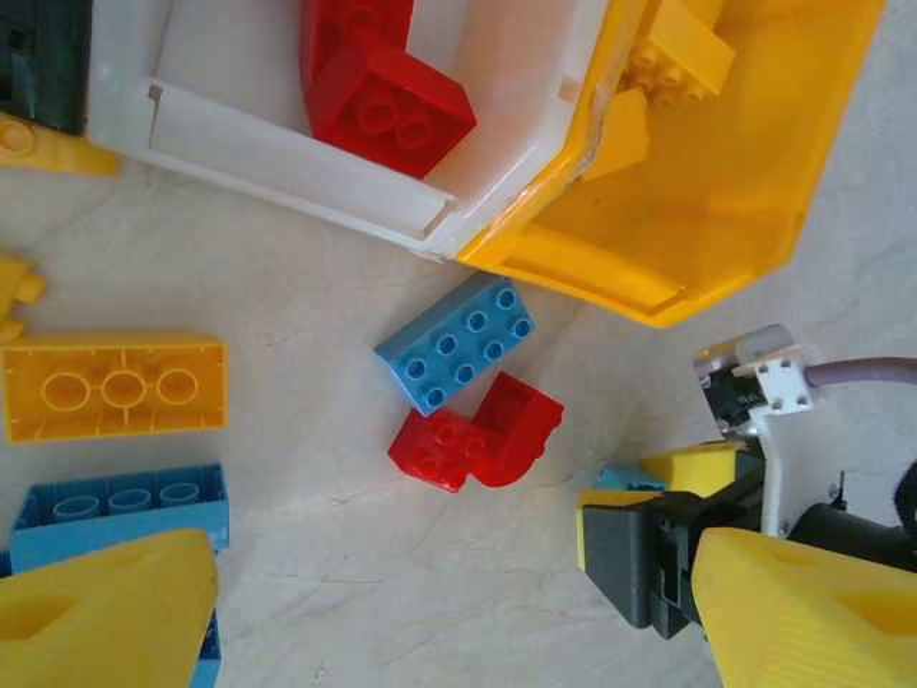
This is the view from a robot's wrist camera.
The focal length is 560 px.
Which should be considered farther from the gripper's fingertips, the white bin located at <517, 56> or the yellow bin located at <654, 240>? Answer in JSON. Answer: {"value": "yellow bin"}
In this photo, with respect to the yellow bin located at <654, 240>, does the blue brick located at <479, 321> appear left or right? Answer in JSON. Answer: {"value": "left"}
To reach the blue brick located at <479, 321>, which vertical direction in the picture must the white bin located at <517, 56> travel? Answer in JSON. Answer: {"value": "down"}
